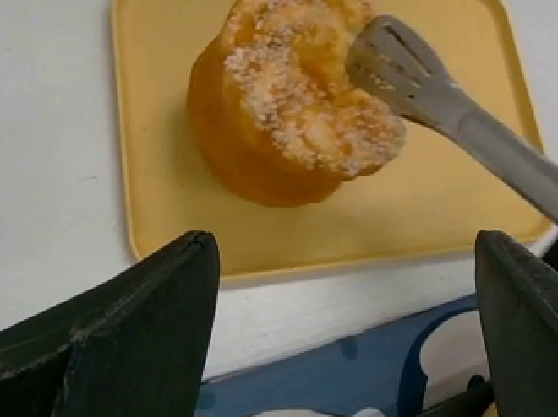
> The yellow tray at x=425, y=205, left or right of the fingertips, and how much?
Right by 4.5 centimetres.
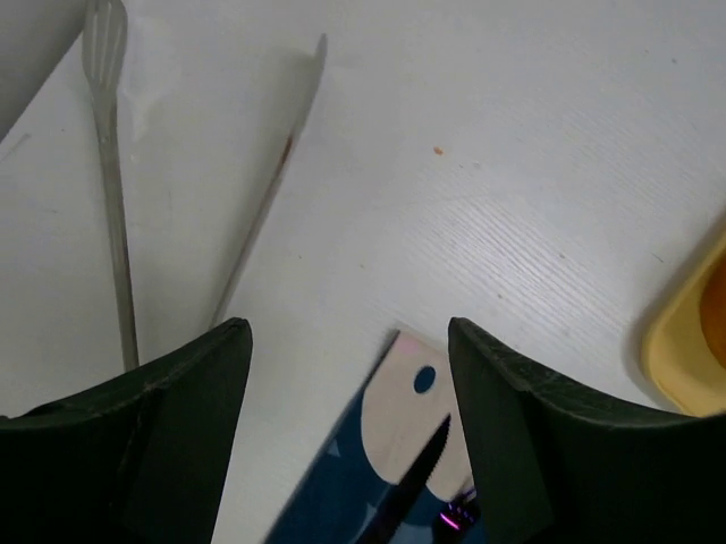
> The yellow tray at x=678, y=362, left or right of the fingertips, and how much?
Right by 23.1 centimetres.
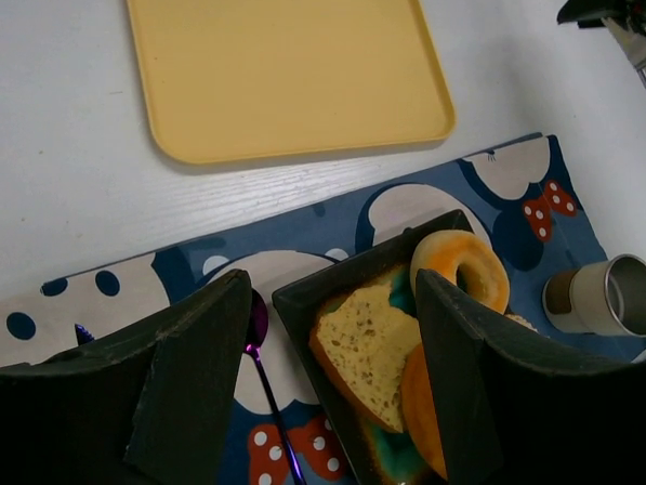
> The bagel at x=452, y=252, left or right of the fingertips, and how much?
Right by 9.5 centimetres.
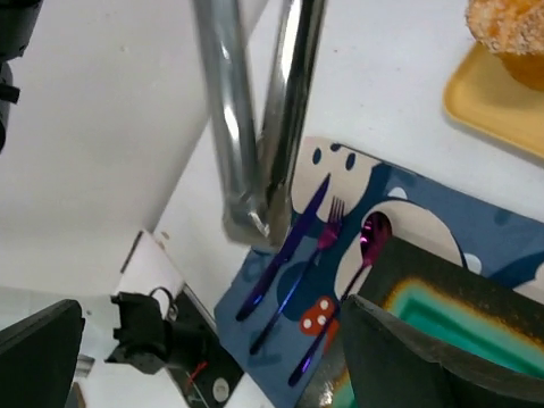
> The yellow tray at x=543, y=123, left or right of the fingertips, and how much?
Right by 26.3 centimetres.
